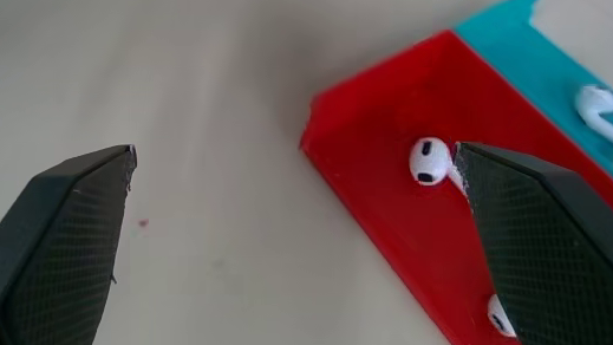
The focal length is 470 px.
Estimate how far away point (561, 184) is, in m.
0.07
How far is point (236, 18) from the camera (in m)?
0.25
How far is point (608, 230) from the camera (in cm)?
6.4
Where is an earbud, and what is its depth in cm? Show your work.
Position in the image: (594, 101)
Endpoints: (590, 85), (611, 141)
Span in pixels = √((611 − 590)² + (141 − 85)²) = 60 px
Actual span ≈ 2.8 cm
Depth = focal length × actual span ÷ span in pixels = 470 × 2.8 ÷ 60 = 21.9 cm
